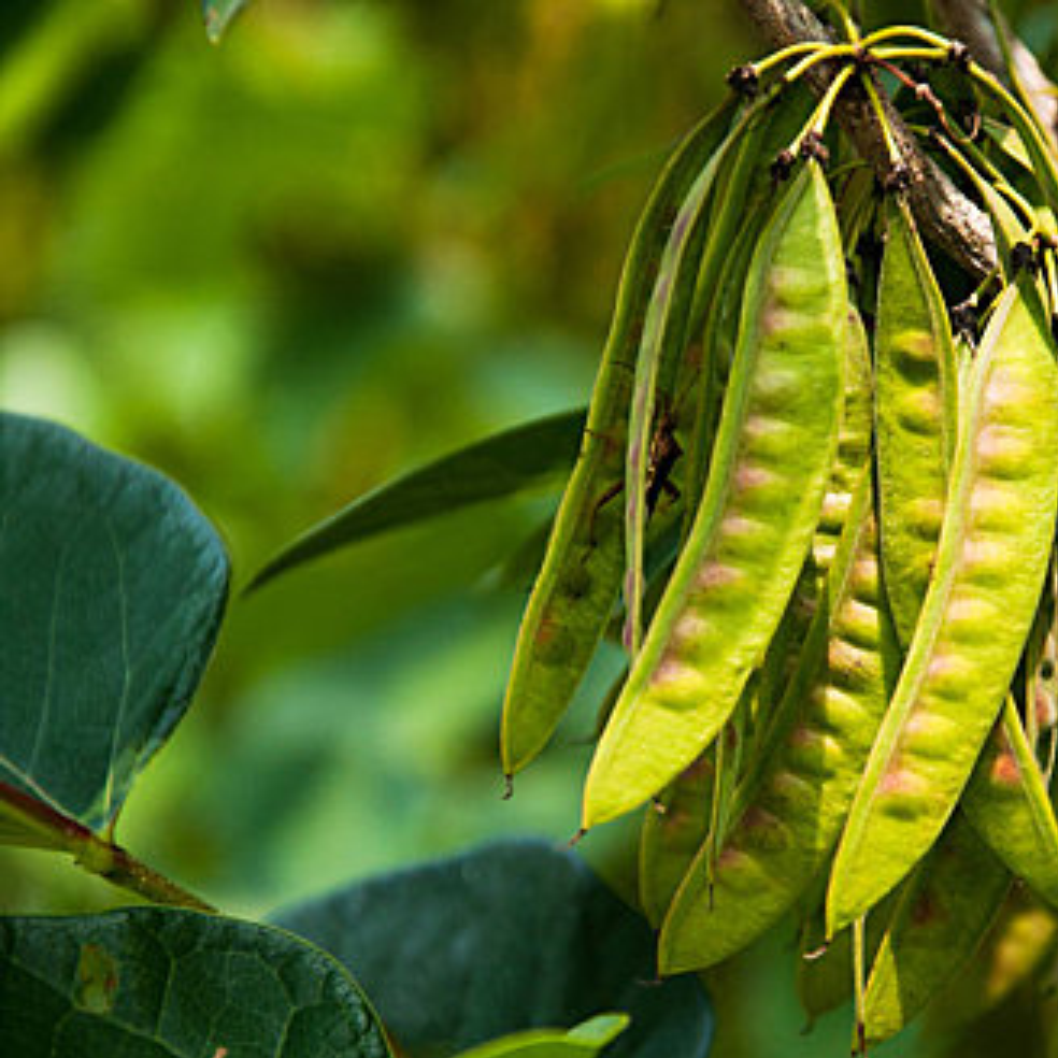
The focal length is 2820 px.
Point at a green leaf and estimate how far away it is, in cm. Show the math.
Location: (511, 959)
Edge pixels: (279, 914), (711, 1014)
Size in the image = √((711 - 279)² + (1014 - 914)²) = 443 px
Physical size ≈ 6.9 cm
Depth = focal length × physical size / size in the image = 2820 × 6.9 / 443 = 43.9 cm
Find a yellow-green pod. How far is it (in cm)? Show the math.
Location: (591, 485)
Edge pixels: (514, 769), (727, 104)
Size in the image = √((727 - 514)² + (769 - 104)²) = 698 px
Physical size ≈ 8.1 cm
Depth = focal length × physical size / size in the image = 2820 × 8.1 / 698 = 32.7 cm
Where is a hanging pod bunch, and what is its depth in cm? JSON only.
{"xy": [969, 569], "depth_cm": 31.1}
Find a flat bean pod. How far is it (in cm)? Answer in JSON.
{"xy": [920, 524], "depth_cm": 31.8}
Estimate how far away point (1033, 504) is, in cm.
31.4
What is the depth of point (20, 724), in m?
0.399
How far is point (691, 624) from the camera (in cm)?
30.6
